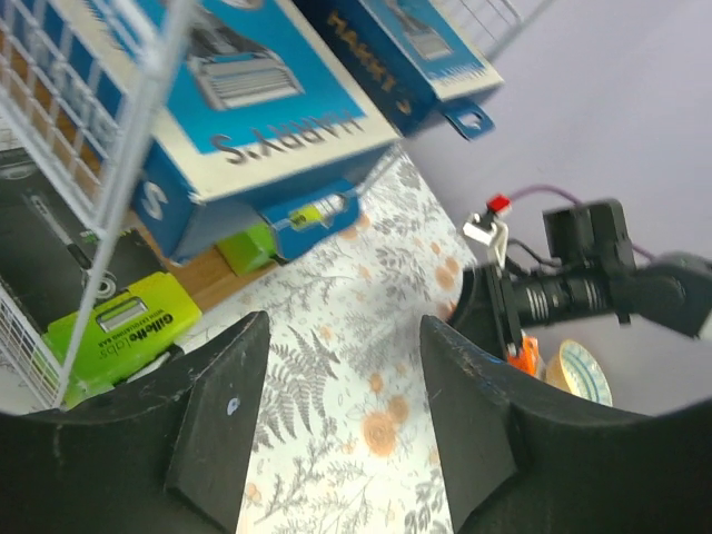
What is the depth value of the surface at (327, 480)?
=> Looks like 16.0 in.
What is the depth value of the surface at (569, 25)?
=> Looks like 24.1 in.
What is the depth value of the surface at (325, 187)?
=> Looks like 6.9 in.
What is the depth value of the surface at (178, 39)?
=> Looks like 3.8 in.
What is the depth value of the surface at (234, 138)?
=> Looks like 5.5 in.
